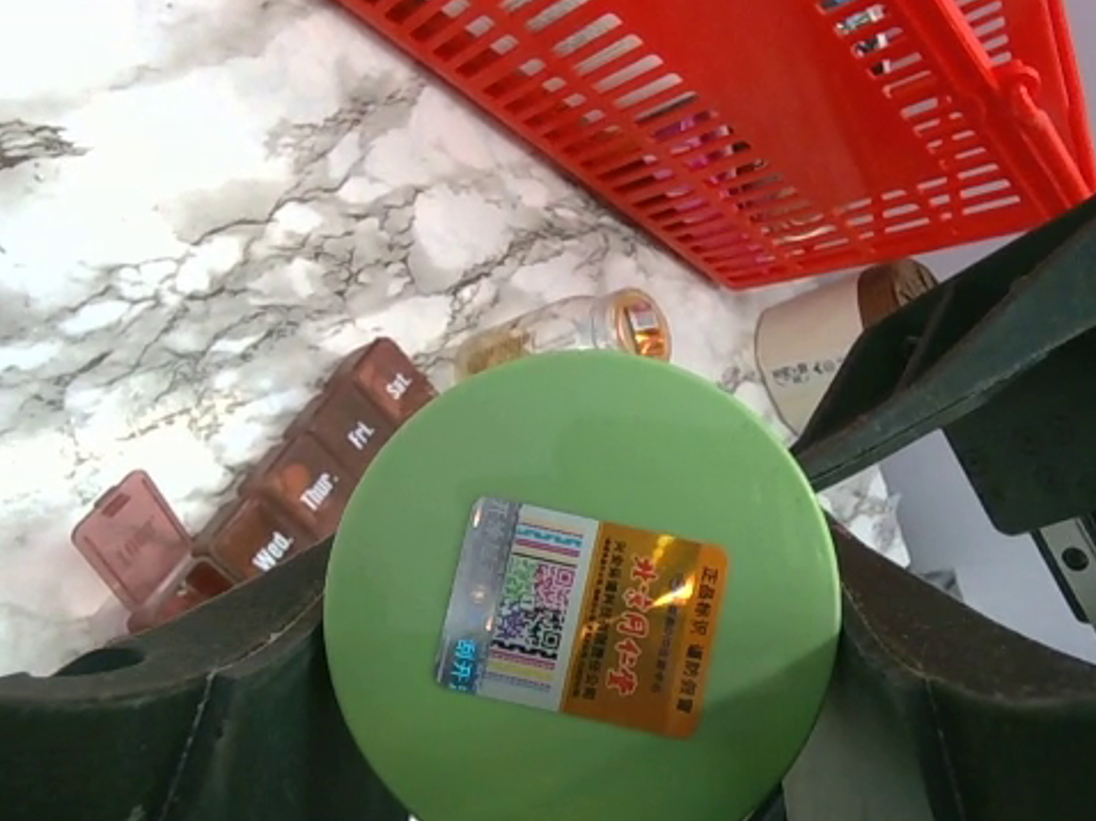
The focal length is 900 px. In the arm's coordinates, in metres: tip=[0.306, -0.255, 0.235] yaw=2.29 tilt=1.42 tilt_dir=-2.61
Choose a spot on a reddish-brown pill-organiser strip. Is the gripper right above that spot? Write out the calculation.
Reddish-brown pill-organiser strip: at (134, 540)
Where the gripper would land: (73, 646)
Offset right in the image ≈ -0.003 m
Offset up in the image ≈ 0.027 m
Image right, in the arm's axes = (cos(yaw), sin(yaw)) = (cos(2.29), sin(2.29)) = (-0.659, 0.752)
Image up, in the arm's axes = (-sin(yaw), cos(yaw)) = (-0.752, -0.659)
Move = offset right × image right + offset up × image up = -0.003 × (-0.659, 0.752) + 0.027 × (-0.752, -0.659) = (-0.018, -0.020) m
Target = tip + move = (0.306, -0.255) + (-0.018, -0.020) = (0.288, -0.275) m
Length of the move = √((-0.018)² + (-0.020)²) = 0.027 m
Lined up (within 0.02 m)? 0.027 ≥ 0.02, so no
